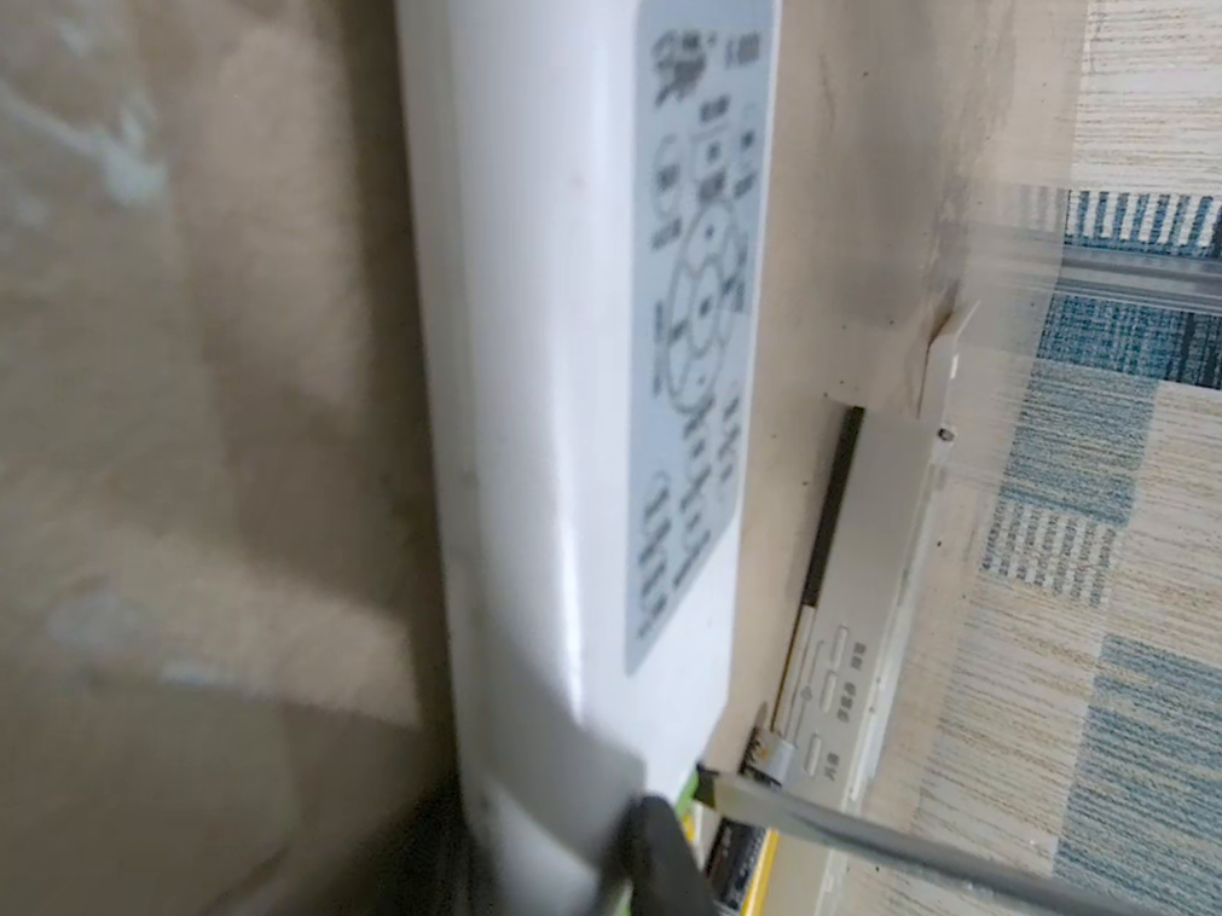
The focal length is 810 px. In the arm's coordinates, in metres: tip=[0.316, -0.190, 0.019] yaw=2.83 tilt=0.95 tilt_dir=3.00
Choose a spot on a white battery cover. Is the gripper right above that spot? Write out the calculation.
White battery cover: at (542, 334)
Spot straight below the gripper: (535, 849)
Error right in the picture ≈ -0.010 m
Error up in the picture ≈ 0.062 m
Picture right, in the arm's axes = (cos(yaw), sin(yaw)) = (cos(2.83), sin(2.83)) = (-0.952, 0.307)
Picture up, in the arm's axes = (-sin(yaw), cos(yaw)) = (-0.307, -0.952)
Move = error right * picture right + error up * picture up = -0.010 * (-0.952, 0.307) + 0.062 * (-0.307, -0.952) = (-0.010, -0.062) m
Target = tip + move = (0.316, -0.190) + (-0.010, -0.062) = (0.306, -0.252) m
Distance to move = sqrt((-0.010)^2 + (-0.062)^2) = 0.063 m
Lined up (within 0.02 m)? 0.063 >= 0.02, so no
